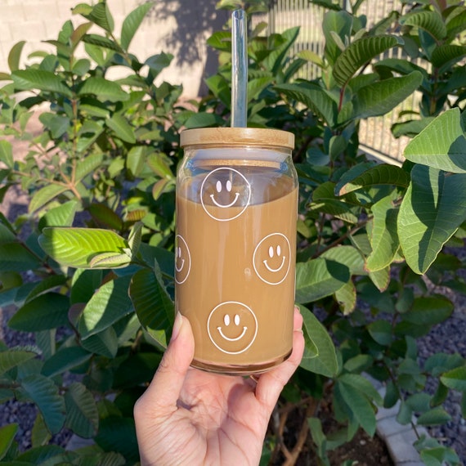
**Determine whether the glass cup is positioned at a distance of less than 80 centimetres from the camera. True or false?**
true

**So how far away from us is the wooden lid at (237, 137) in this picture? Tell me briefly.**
The depth is 40.6 centimetres.

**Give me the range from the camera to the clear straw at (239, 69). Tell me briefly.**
About 43.4 centimetres from the camera.

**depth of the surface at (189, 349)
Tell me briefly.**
Roughly 42.6 centimetres from the viewpoint.

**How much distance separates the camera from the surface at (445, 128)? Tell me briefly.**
38.2 centimetres, roughly.

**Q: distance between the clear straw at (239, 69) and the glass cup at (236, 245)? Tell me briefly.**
They're about 11.1 centimetres apart.

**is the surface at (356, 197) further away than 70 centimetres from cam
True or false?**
false

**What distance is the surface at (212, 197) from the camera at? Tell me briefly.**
41.9 centimetres.

